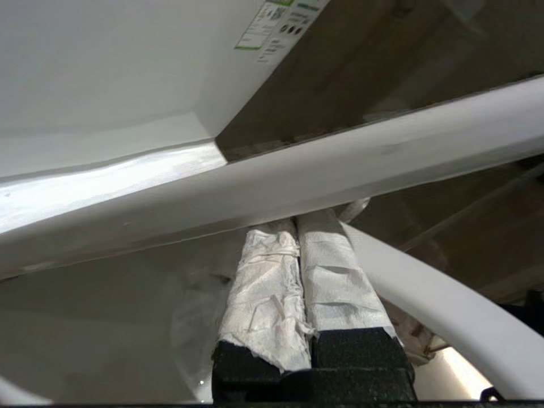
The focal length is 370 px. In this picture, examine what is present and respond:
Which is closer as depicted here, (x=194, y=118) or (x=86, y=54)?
(x=86, y=54)

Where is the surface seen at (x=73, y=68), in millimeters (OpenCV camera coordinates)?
(-155, -106, 283)

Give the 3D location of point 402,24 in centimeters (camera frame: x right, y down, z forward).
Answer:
(36.2, -49.8, 104.6)

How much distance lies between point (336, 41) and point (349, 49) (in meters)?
0.069

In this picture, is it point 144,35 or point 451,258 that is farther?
point 451,258

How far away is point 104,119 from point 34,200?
0.107 m

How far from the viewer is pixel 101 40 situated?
27.6 cm

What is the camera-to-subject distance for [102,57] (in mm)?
291

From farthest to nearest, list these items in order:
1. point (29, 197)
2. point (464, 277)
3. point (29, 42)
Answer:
point (464, 277), point (29, 197), point (29, 42)

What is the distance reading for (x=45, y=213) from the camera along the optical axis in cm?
35.0

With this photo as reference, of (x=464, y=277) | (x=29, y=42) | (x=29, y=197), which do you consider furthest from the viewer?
(x=464, y=277)

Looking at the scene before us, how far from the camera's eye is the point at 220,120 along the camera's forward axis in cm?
52.3

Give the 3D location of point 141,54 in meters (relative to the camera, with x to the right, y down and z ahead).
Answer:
(-0.113, -0.129, 0.316)

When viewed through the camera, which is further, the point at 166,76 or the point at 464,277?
the point at 464,277

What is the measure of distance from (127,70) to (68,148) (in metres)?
0.108

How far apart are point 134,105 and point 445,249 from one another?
1407 mm

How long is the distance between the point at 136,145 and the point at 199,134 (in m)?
0.102

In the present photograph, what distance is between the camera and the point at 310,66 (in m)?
1.062

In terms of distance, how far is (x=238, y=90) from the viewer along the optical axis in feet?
1.566

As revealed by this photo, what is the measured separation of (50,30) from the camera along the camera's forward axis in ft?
0.799

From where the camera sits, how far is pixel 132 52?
0.307 m

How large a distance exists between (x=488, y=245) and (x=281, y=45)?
49.89 inches

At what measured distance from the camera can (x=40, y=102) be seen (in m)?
0.290
